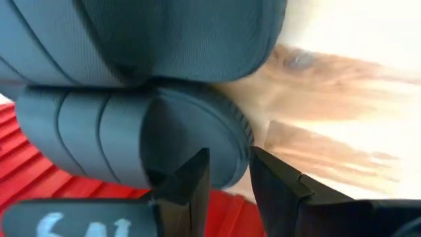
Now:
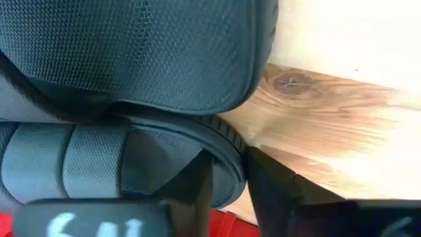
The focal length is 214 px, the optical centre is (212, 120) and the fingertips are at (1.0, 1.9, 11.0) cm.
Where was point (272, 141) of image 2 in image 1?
[277, 113]
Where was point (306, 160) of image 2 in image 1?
[306, 132]
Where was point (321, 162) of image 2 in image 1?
[320, 135]
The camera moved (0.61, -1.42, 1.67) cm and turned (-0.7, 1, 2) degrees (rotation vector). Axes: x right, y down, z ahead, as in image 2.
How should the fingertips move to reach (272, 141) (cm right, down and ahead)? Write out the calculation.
Match in image 1: (277, 113)
Lens distortion: small
Without the rotation = (277, 113) rotated by (0.7, -1, -2) degrees = (273, 108)
Disparity in y = 108 - 141 = -33 px
Pixels from centre = 108 - 120 = -12 px
Depth = (focal length · move down - pixels from centre · move ahead) / disparity = (214 · (-1.42) - (-12) · 1.67) / (-33) = (-303.88 - (-20.04)) / (-33) = -283.84 / (-33) = 8.6 cm
Right of the camera = (x - centre x) · depth / focal length = (272 - 212) · 8.6 / 214 = 2.4 cm
Down from the camera = (y - centre y) · depth / focal length = (141 - 120) · 8.6 / 214 = 0.8 cm
From the fingertips = (right, down, depth) - fingertips = (2.4, 0.8, 8.6) - (1.0, 1.9, 11.0) = (1.4, -1.1, -2.4) cm
Between the fingers? maybe
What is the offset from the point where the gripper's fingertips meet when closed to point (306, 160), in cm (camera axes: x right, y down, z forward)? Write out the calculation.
Match in image 1: (306, 132)
Lens distortion: small
Without the rotation = (306, 132) rotated by (0.7, -1, -2) degrees = (302, 126)
Disparity in y = 126 - 160 = -34 px
Pixels from centre = 126 - 120 = 6 px
Depth = (focal length · move down - pixels from centre · move ahead) / disparity = (214 · (-1.42) - 6 · 1.67) / (-34) = (-303.88 - 10.02) / (-34) = -313.9 / (-34) = 9.2 cm
Right of the camera = (x - centre x) · depth / focal length = (306 - 212) · 9.2 / 214 = 4.0 cm
Down from the camera = (y - centre y) · depth / focal length = (160 - 120) · 9.2 / 214 = 1.7 cm
From the fingertips = (right, down, depth) - fingertips = (4.0, 1.7, 9.2) - (1.0, 1.9, 11.0) = (3.0, -0.2, -1.8) cm
Between the fingers? maybe
